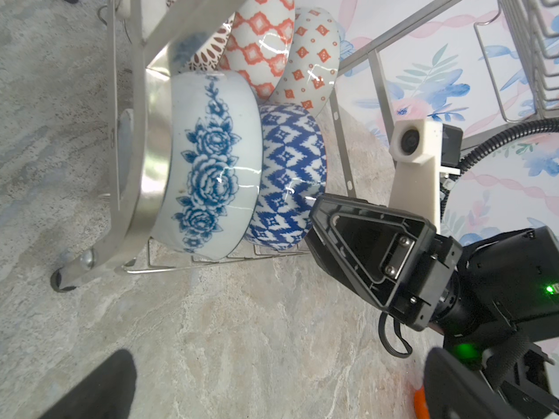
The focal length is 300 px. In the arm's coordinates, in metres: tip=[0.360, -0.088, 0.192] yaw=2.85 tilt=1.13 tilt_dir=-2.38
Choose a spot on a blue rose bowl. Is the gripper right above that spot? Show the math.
Blue rose bowl: pixel (211, 168)
Going straight down, the gripper lands at: (85, 356)
Offset right in the image ≈ -0.005 m, ignoring height (the point only appears right of the landing spot because of the viewpoint)
Offset up in the image ≈ 0.081 m
Image right, in the arm's axes = (cos(yaw), sin(yaw)) = (cos(2.85), sin(2.85)) = (-0.958, 0.287)
Image up, in the arm's axes = (-sin(yaw), cos(yaw)) = (-0.287, -0.958)
Move = offset right × image right + offset up × image up = -0.005 × (-0.958, 0.287) + 0.081 × (-0.287, -0.958) = (-0.018, -0.079) m
New position = tip + move = (0.360, -0.088) + (-0.018, -0.079) = (0.342, -0.167) m
Distance to move = √((-0.018)² + (-0.079)²) = 0.081 m
Lined up (within 0.02 m)? 0.081 ≥ 0.02, so no
